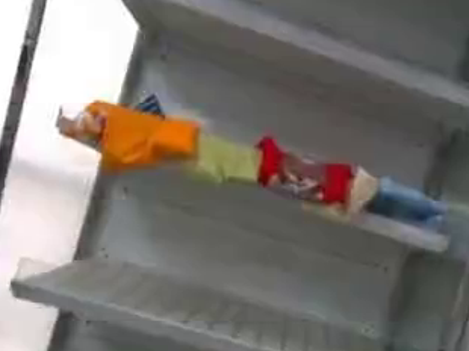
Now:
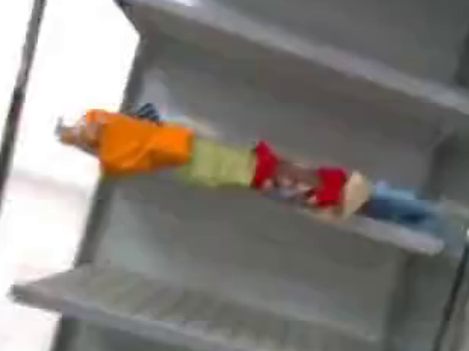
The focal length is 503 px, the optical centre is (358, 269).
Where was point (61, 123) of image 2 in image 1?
[62, 115]
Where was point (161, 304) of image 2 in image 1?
[163, 300]
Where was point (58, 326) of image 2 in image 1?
[57, 321]
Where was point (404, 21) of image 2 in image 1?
[408, 17]
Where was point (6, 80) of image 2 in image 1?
[7, 71]
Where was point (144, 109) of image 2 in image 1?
[147, 102]
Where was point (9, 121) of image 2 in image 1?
[9, 114]
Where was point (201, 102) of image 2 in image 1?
[203, 95]
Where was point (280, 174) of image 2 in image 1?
[287, 170]
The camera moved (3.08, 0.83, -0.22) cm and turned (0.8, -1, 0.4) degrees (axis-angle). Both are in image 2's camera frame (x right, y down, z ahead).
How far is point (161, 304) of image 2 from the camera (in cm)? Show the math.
Match in image 1: (163, 300)
Lens distortion: small
Without the rotation = (163, 300) rotated by (-0.8, 1, -0.4) degrees = (173, 308)
Disparity in x = 173 - 161 = 12 px
Pixels from centre = 173 - 358 = -185 px
Depth = (focal length * move right - pixels from centre * move ahead) / disparity = (503 * 3.08 - (-185) * (-0.22)) / 12 = (1549.24 - 40.7) / 12 = 1508.54 / 12 = 125.7 cm
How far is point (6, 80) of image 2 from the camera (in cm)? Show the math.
Match in image 1: (7, 71)
Lens distortion: too large to triangulate
Depth: about 159.1 cm
